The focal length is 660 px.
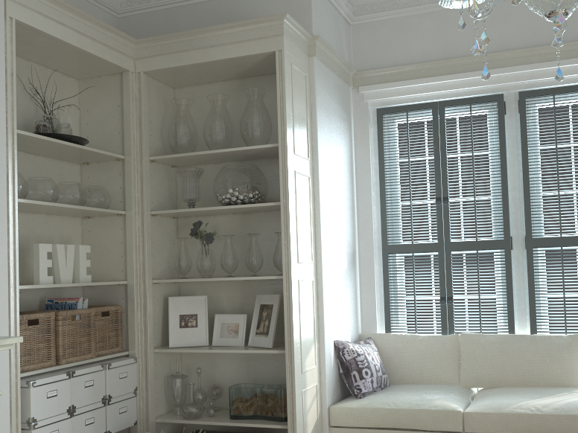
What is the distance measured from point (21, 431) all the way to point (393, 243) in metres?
2.63

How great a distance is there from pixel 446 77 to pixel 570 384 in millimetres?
2137

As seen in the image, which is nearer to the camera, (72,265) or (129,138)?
(72,265)

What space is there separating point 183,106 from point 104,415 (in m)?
1.86

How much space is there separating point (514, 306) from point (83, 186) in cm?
284

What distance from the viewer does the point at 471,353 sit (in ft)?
13.7

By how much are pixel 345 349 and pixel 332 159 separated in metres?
1.20

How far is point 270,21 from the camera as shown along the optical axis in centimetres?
368

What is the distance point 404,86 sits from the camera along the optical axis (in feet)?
15.0

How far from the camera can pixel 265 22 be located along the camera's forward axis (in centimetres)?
369

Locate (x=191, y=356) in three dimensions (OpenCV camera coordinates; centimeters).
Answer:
(-61, 89, 418)

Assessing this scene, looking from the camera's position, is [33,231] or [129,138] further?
[129,138]

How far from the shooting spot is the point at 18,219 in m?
3.60

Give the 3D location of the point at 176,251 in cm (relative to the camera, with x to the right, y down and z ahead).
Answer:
(-68, 22, 406)

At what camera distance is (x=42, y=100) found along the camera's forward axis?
3.69 m

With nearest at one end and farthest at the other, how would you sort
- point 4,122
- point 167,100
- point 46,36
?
point 4,122
point 46,36
point 167,100

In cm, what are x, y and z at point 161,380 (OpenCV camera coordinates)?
(-77, 99, 399)

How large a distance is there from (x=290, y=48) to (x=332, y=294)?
4.86 feet

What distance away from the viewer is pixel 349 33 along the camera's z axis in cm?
476

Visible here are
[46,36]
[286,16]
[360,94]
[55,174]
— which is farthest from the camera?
[360,94]

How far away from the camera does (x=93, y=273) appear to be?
157 inches

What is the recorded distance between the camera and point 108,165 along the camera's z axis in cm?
401

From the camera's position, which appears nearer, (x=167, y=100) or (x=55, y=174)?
(x=55, y=174)
